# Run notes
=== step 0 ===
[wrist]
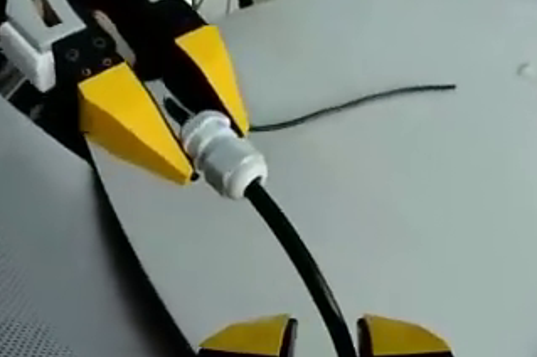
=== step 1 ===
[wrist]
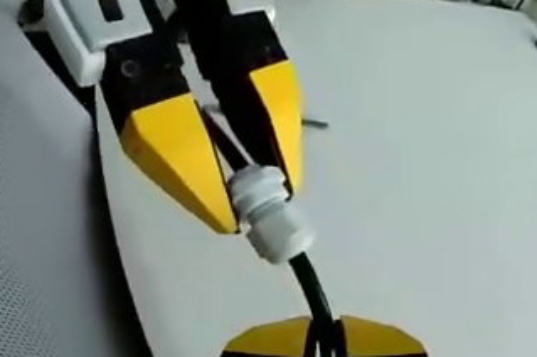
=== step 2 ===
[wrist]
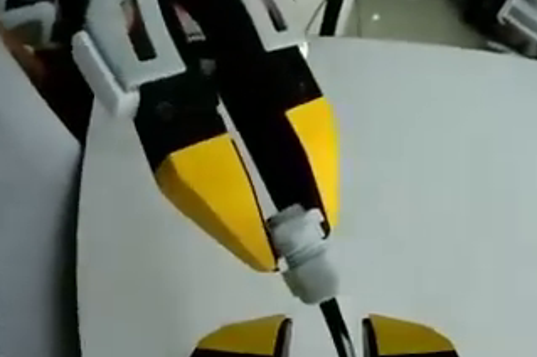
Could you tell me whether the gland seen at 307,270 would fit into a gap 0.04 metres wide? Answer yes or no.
Yes
